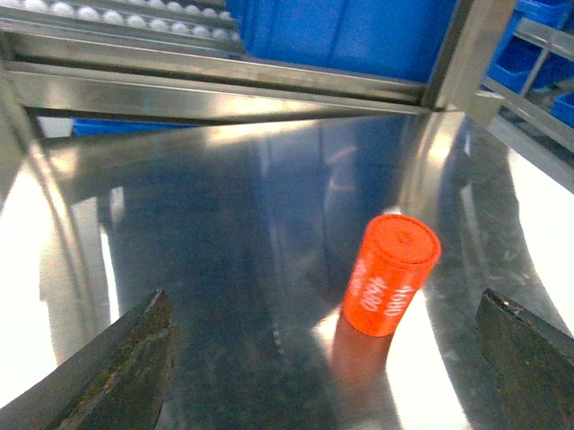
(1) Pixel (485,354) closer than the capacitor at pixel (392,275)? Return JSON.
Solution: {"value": true}
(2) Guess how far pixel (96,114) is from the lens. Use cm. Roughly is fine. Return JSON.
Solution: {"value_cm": 46}
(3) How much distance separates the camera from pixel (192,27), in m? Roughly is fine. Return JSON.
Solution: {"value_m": 0.69}
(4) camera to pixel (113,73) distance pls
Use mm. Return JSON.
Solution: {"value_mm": 440}
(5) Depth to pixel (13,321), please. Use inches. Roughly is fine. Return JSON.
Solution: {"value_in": 10}
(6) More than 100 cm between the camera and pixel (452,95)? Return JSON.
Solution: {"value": false}
